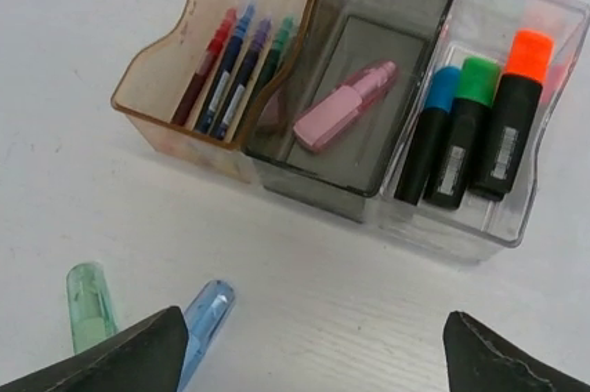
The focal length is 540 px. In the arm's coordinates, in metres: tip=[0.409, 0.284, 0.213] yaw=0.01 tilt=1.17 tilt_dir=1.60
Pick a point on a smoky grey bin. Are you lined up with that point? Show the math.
Smoky grey bin: pixel (412, 8)
Spot straight below the gripper: (332, 377)
Offset right in the image ≈ 0.052 m
Offset up in the image ≈ 0.245 m
Image right, in the arm's axes = (cos(yaw), sin(yaw)) = (cos(0.01), sin(0.01)) = (1.000, 0.010)
Image up, in the arm's axes = (-sin(yaw), cos(yaw)) = (-0.010, 1.000)
Move = offset right × image right + offset up × image up = 0.052 × (1.000, 0.010) + 0.245 × (-0.010, 1.000) = (0.050, 0.246) m
Goal = tip + move = (0.409, 0.284) + (0.050, 0.246) = (0.459, 0.530) m
Distance to move = √(0.050² + 0.246²) = 0.251 m
Lined up (within 0.02 m)? 0.251 ≥ 0.02, so no
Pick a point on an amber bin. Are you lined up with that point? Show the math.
Amber bin: pixel (163, 71)
Spot straight below the gripper: (332, 377)
Offset right in the image ≈ -0.108 m
Offset up in the image ≈ 0.185 m
Image right, in the arm's axes = (cos(yaw), sin(yaw)) = (cos(0.01), sin(0.01)) = (1.000, 0.010)
Image up, in the arm's axes = (-sin(yaw), cos(yaw)) = (-0.010, 1.000)
Move = offset right × image right + offset up × image up = -0.108 × (1.000, 0.010) + 0.185 × (-0.010, 1.000) = (-0.110, 0.184) m
Goal = tip + move = (0.409, 0.284) + (-0.110, 0.184) = (0.299, 0.468) m
Distance to move = √((-0.110)² + 0.184²) = 0.214 m
Lined up (within 0.02 m)? 0.214 ≥ 0.02, so no
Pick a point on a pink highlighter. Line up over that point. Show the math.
Pink highlighter: pixel (346, 106)
Spot straight below the gripper: (332, 377)
Offset right in the image ≈ 0.008 m
Offset up in the image ≈ 0.173 m
Image right, in the arm's axes = (cos(yaw), sin(yaw)) = (cos(0.01), sin(0.01)) = (1.000, 0.010)
Image up, in the arm's axes = (-sin(yaw), cos(yaw)) = (-0.010, 1.000)
Move = offset right × image right + offset up × image up = 0.008 × (1.000, 0.010) + 0.173 × (-0.010, 1.000) = (0.006, 0.173) m
Goal = tip + move = (0.409, 0.284) + (0.006, 0.173) = (0.415, 0.457) m
Distance to move = √(0.006² + 0.173²) = 0.173 m
Lined up before moving (within 0.02 m)? 0.173 ≥ 0.02, so no
